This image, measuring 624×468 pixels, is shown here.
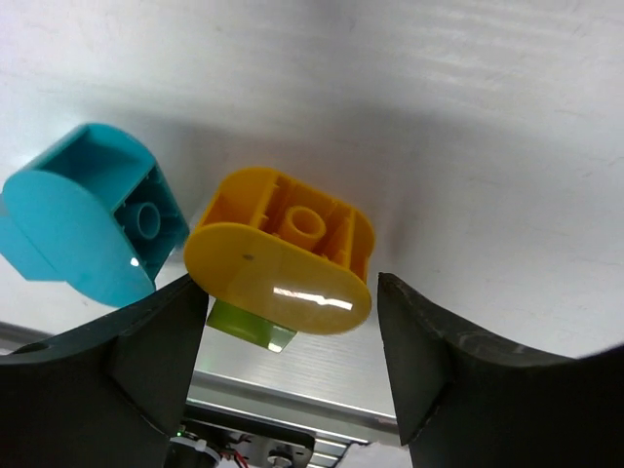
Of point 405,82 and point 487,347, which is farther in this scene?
point 405,82

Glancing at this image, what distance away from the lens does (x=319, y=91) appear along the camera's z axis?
111 millimetres

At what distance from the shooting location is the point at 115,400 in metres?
0.078

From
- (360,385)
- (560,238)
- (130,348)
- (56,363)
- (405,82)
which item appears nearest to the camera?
(56,363)

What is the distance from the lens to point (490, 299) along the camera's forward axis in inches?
6.15

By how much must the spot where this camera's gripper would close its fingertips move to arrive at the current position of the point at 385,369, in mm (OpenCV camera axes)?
(49, 54, 56)

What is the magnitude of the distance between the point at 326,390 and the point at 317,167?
0.159 m

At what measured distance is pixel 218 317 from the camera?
143 mm

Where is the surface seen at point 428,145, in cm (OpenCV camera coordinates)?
(3.8, -2.8, 11.6)

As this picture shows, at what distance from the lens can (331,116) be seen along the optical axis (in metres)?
0.115

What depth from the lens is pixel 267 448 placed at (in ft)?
0.954

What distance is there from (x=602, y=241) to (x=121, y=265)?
16.4 cm

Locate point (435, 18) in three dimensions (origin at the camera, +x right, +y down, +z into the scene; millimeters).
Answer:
(32, -54, 94)

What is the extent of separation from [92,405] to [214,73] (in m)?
0.091

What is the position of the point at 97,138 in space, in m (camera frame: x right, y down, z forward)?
(-0.071, -0.034, 0.130)

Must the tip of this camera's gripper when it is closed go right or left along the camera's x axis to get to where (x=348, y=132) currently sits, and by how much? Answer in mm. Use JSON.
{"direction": "right", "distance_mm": 19}

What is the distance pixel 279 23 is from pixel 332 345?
0.151m

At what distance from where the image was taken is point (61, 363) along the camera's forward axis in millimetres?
61

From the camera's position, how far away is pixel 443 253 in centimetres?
14.4

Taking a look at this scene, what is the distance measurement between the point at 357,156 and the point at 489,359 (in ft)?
0.250

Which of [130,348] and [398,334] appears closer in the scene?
[130,348]

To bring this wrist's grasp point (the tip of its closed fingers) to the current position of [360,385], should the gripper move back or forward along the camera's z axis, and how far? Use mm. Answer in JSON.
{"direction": "forward", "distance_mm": 73}

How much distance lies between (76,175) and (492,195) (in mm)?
131

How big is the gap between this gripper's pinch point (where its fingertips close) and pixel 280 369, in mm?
99

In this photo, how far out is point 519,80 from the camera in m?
0.100

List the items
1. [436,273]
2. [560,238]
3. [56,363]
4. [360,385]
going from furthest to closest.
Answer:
[360,385]
[436,273]
[560,238]
[56,363]

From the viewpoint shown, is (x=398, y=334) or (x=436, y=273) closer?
(x=398, y=334)
